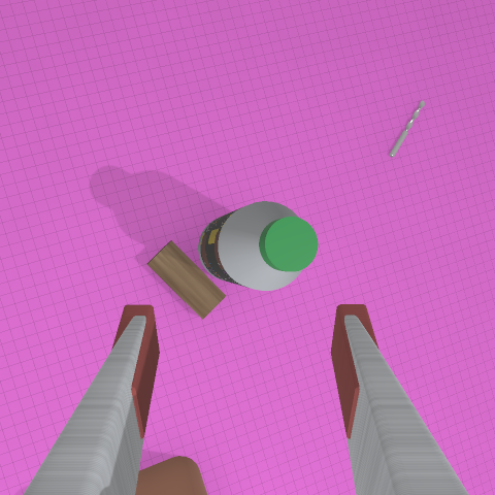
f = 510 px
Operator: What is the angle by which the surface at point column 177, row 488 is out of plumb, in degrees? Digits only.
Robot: 0
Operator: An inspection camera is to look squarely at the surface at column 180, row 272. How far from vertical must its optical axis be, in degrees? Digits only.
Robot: 0
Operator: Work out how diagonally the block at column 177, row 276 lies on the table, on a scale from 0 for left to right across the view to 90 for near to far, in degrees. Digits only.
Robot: 45
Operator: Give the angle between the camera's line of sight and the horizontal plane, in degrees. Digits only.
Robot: 77
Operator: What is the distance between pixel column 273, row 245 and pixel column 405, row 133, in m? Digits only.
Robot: 0.267
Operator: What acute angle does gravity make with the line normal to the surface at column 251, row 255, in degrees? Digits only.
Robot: 65
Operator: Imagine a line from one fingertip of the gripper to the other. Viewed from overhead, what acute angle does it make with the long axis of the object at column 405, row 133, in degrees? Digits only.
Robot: 57
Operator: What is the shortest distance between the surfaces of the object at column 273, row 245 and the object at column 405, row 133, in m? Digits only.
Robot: 0.145
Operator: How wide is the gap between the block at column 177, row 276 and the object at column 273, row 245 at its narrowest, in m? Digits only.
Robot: 0.004
